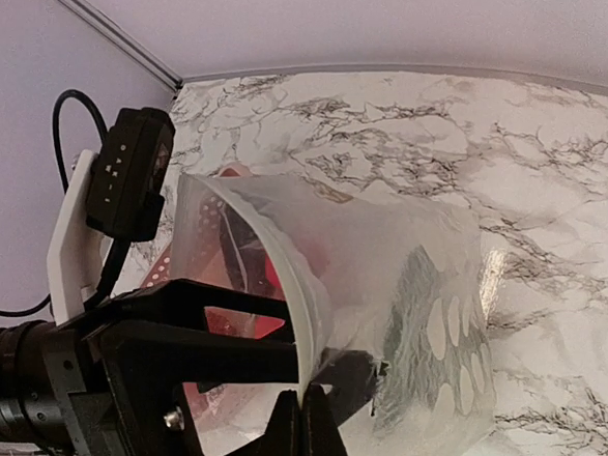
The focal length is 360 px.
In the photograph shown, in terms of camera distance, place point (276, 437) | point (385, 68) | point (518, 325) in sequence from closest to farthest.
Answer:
point (276, 437) < point (518, 325) < point (385, 68)

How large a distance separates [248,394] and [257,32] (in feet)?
1.78

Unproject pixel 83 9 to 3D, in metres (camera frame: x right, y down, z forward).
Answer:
(-0.452, -0.452, 0.544)

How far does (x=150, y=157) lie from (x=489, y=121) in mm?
393

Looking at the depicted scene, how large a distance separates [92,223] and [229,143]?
1.587ft

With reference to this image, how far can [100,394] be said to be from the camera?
0.286ft

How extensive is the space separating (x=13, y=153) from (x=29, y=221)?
0.462ft

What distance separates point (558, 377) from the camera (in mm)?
264

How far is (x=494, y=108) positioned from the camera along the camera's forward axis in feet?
1.25

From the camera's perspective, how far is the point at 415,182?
0.40 meters

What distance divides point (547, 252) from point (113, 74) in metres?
0.84

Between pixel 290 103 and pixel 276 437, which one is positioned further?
pixel 290 103

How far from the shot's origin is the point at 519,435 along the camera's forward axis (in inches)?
10.32

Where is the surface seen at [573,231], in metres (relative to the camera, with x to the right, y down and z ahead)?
(0.279, 0.005, 0.299)

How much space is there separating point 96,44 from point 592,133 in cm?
88.6

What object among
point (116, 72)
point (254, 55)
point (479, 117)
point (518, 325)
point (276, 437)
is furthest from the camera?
point (116, 72)

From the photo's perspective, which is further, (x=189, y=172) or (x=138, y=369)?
(x=189, y=172)

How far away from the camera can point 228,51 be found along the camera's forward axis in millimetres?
612

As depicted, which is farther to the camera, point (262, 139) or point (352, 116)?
point (262, 139)

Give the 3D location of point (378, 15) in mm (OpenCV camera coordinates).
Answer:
(101, -280, 409)

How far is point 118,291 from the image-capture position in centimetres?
60.3

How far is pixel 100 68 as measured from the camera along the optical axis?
0.64 meters

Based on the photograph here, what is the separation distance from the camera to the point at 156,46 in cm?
66.1
